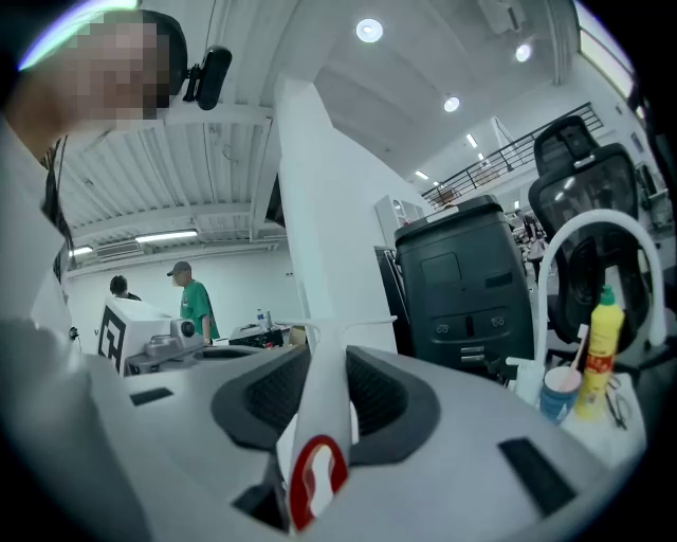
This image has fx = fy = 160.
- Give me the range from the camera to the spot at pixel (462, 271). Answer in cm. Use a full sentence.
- From the viewpoint of this photo, the spot at pixel (462, 271) is 53 centimetres away.
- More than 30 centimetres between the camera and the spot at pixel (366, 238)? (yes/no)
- Yes
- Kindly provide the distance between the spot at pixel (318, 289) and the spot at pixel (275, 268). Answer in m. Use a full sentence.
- From the spot at pixel (318, 289) to the spot at pixel (275, 268) it is 3.53 metres.
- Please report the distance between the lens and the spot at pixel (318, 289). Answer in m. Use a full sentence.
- The spot at pixel (318, 289) lies at roughly 0.54 metres from the camera.
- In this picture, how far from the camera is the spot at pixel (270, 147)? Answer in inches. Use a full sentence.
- The camera is separated from the spot at pixel (270, 147) by 53 inches.
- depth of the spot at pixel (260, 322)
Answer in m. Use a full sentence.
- From the viewpoint of this photo, the spot at pixel (260, 322) is 1.55 metres away.
